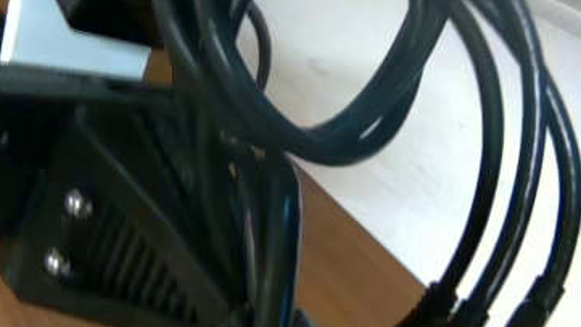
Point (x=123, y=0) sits 149 mm from the camera.
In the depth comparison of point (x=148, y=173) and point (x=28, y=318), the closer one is point (x=148, y=173).
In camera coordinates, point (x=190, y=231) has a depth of 140 mm.
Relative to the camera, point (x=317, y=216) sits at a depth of 732 mm.
